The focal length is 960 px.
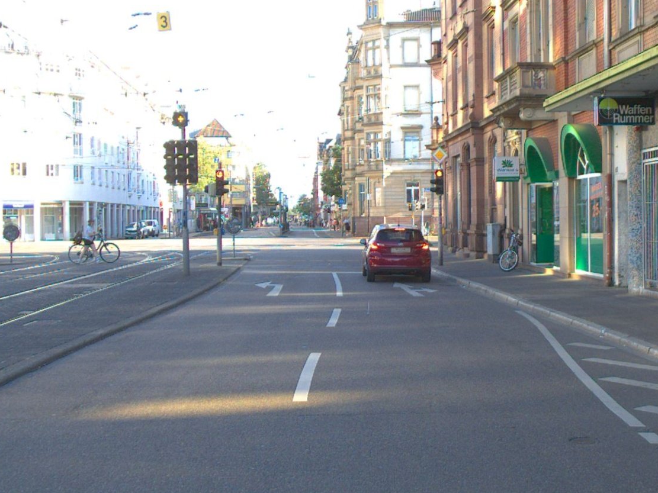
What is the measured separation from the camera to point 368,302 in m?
18.9

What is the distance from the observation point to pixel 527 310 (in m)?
17.1

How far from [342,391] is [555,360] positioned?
305 centimetres

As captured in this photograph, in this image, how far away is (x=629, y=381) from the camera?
30.2 ft

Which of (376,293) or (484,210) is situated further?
(484,210)

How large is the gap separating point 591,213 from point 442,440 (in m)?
16.5

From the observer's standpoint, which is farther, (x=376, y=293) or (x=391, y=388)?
(x=376, y=293)

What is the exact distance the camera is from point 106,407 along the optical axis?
26.7ft

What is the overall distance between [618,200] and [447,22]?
2205cm

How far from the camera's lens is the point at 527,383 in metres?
9.07

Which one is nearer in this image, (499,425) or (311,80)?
(499,425)

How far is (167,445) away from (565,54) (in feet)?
63.5

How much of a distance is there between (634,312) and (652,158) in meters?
4.24

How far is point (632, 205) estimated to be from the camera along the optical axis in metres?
18.4

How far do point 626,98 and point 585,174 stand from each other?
15.2ft

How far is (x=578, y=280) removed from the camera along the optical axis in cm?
2265

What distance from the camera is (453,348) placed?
11780 millimetres

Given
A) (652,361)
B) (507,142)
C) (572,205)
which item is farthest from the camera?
(507,142)

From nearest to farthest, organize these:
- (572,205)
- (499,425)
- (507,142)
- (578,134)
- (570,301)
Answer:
(499,425)
(570,301)
(578,134)
(572,205)
(507,142)

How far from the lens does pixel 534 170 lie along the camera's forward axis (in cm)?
2683

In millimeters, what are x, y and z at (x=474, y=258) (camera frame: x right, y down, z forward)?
(5345, 434, 34943)

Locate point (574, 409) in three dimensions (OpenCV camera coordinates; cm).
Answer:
(206, 130, 790)

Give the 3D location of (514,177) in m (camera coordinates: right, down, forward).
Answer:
(5.50, -1.96, 27.90)
